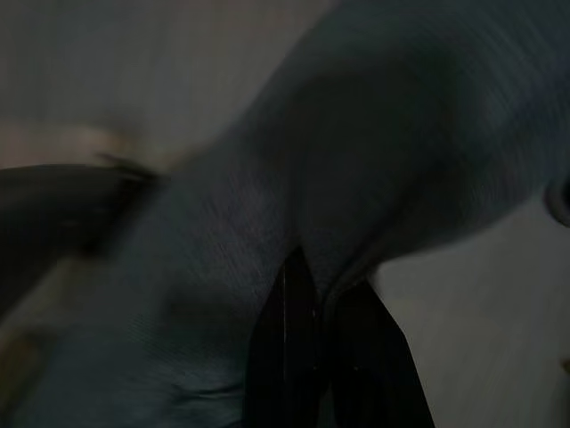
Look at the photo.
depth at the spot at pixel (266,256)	4 inches.
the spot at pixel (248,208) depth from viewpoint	4 inches.
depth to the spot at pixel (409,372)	3 inches.
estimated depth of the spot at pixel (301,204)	3 inches.
